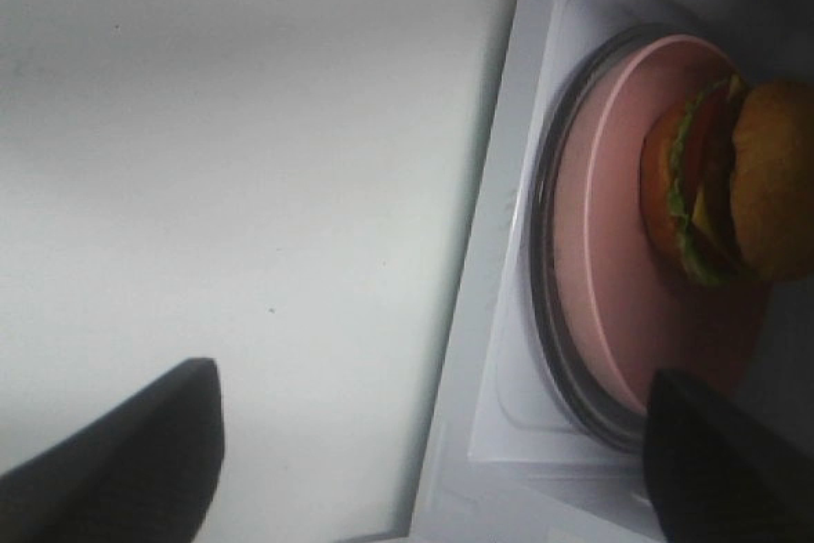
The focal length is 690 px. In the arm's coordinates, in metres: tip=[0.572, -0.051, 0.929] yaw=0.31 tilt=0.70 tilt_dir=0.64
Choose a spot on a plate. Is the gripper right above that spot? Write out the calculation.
Plate: at (608, 272)
Spot straight below the gripper: (130, 256)
Offset right in the picture ≈ 0.230 m
Offset up in the picture ≈ -0.027 m
Picture right, in the arm's axes = (cos(yaw), sin(yaw)) = (cos(0.31), sin(0.31)) = (0.952, 0.305)
Picture up, in the arm's axes = (-sin(yaw), cos(yaw)) = (-0.305, 0.952)
Move = offset right × picture right + offset up × picture up = 0.230 × (0.952, 0.305) + (-0.027) × (-0.305, 0.952) = (0.227, 0.044) m
New position = tip + move = (0.572, -0.051) + (0.227, 0.044) = (0.799, -0.007) m
Distance to move = √(0.227² + 0.044²) = 0.231 m
Lined up (within 0.02 m)? 0.231 ≥ 0.02, so no
